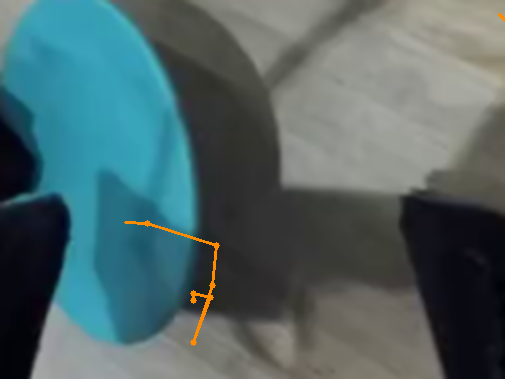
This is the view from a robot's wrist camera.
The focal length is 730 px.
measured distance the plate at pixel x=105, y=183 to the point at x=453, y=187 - 10.9 cm
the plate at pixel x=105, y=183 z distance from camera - 23.3 cm
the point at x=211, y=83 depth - 24.4 cm
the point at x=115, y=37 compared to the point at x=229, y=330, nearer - the point at x=115, y=37
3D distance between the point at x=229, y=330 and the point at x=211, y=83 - 8.7 cm
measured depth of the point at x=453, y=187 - 22.6 cm
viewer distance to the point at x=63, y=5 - 22.6 cm
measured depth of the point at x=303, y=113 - 23.6 cm
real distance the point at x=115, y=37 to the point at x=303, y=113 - 6.5 cm
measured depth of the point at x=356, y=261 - 24.1 cm
